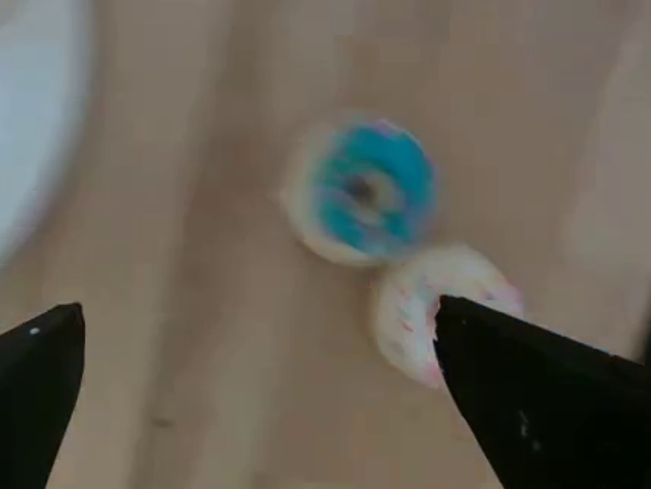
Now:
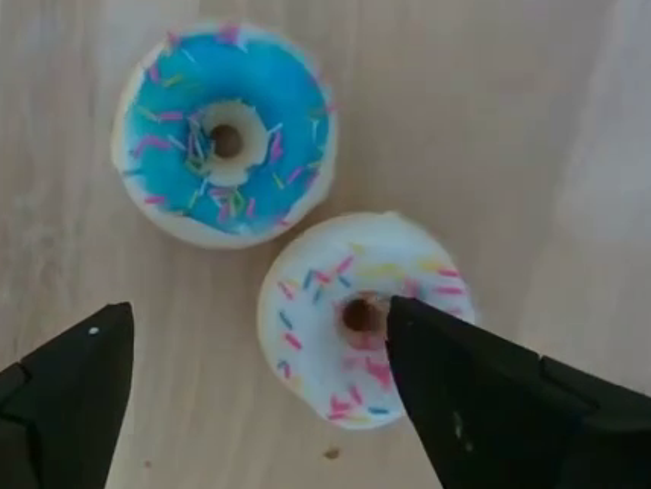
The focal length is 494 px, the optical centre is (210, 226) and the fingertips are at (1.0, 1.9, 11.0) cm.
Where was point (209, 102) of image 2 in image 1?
[361, 170]
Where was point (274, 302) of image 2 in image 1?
[393, 302]
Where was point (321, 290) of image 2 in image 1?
[425, 294]
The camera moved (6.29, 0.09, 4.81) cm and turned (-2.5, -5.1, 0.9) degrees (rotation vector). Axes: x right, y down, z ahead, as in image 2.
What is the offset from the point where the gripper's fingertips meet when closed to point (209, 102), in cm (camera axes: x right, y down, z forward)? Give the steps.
Match in image 1: (361, 170)
Lens distortion: small
Corrected for the turn = (361, 170) rotated by (2.5, 5.1, -0.9) degrees = (411, 143)
Parallax in x = 411 - 209 = 202 px
Pixels from centre = 411 - 210 = 201 px
Depth = (focal length · move right - pixels from centre · move ahead) / parallax = (494 · 6.29 - 201 · 4.81) / 202 = (3107.26 - 966.81) / 202 = 2140.45 / 202 = 10.6 cm
Right of the camera = (x - centre x) · depth / focal length = (209 - 210) · 10.6 / 494 = 0.0 cm
Down from the camera = (y - centre y) · depth / focal length = (102 - 226) · 10.6 / 494 = -2.7 cm
Offset = (right, down, depth) - fingertips = (0.0, -2.7, 10.6) - (1.0, 1.9, 11.0) = (-1.0, -4.6, -0.4) cm
Between the fingers? no
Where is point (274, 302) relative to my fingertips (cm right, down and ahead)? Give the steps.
Match in image 1: (393, 302)
Lens distortion: small
Corrected for the turn = (393, 302) rotated by (2.5, 5.1, -0.9) degrees = (445, 279)
Parallax in x = 445 - 274 = 171 px
Pixels from centre = 445 - 210 = 235 px
Depth = (focal length · move right - pixels from centre · move ahead) / parallax = (494 · 6.29 - 235 · 4.81) / 171 = (3107.26 - 1130.35) / 171 = 1976.91 / 171 = 11.6 cm
Right of the camera = (x - centre x) · depth / focal length = (274 - 210) · 11.6 / 494 = 1.5 cm
Down from the camera = (y - centre y) · depth / focal length = (302 - 226) · 11.6 / 494 = 1.8 cm
Offset = (right, down, depth) - fingertips = (1.5, 1.8, 11.6) - (1.0, 1.9, 11.0) = (0.5, -0.1, 0.6) cm
Between the fingers? maybe
